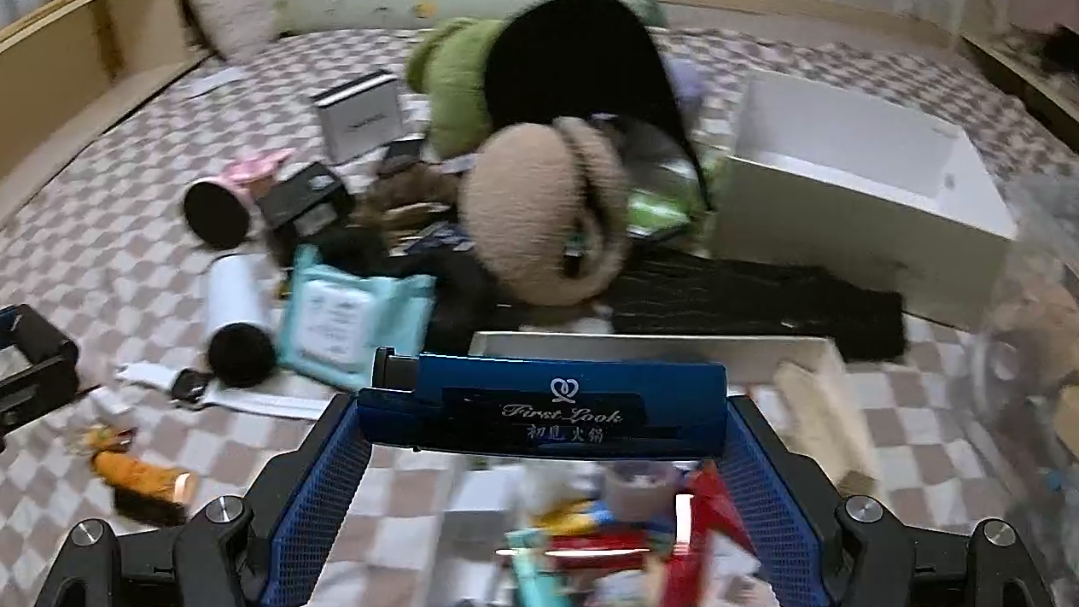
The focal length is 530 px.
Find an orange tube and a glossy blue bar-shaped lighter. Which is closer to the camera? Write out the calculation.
Orange tube: at (142, 474), depth ≈ 30.3 cm
Glossy blue bar-shaped lighter: at (548, 411), depth ≈ 10.7 cm
Comparison: 10.7 < 30.3
Answer: glossy blue bar-shaped lighter
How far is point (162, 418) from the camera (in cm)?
35.8
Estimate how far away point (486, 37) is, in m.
0.505
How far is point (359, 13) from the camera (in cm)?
109.6
